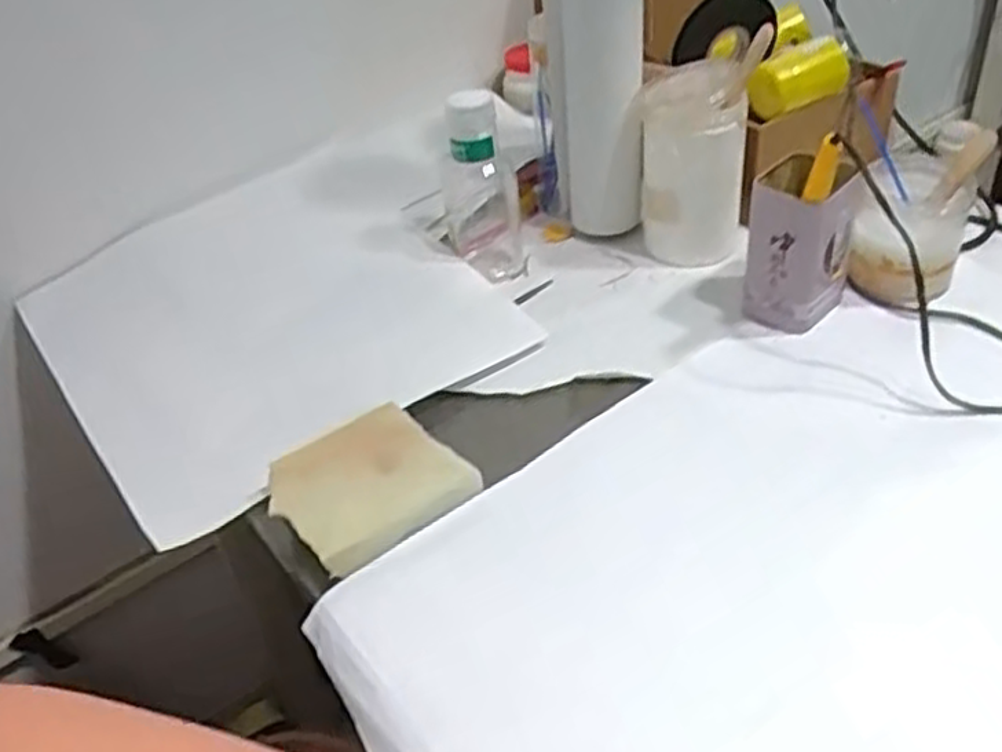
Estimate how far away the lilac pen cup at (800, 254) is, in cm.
68.4
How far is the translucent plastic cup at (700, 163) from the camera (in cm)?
76.2
